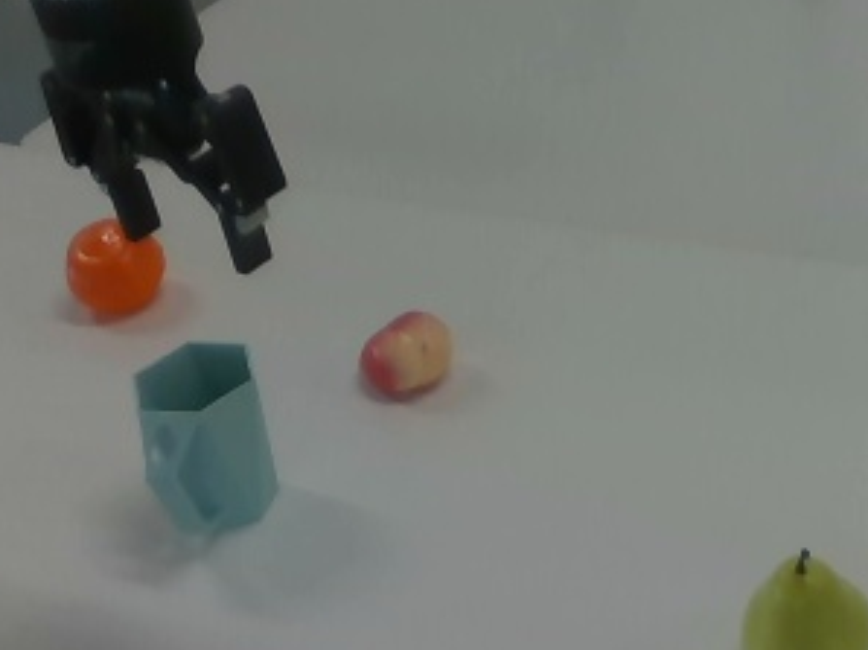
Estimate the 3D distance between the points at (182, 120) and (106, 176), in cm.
9.4
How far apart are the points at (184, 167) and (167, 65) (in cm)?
5.3
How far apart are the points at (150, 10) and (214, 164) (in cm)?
8.7
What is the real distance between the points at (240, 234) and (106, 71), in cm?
10.9
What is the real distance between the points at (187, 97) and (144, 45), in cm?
3.8
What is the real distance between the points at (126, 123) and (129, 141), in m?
0.01
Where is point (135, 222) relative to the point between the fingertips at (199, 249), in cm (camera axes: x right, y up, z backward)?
-3.9, 1.5, -1.7
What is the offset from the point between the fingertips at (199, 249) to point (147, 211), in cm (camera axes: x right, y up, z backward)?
-3.4, 2.2, -2.1
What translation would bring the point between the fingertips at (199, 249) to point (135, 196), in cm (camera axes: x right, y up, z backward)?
-3.8, 3.0, -1.3
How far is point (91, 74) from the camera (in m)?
0.87
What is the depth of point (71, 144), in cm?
96.6
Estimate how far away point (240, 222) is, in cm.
91.4
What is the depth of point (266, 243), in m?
0.93
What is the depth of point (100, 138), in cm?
93.4
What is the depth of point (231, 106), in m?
0.88
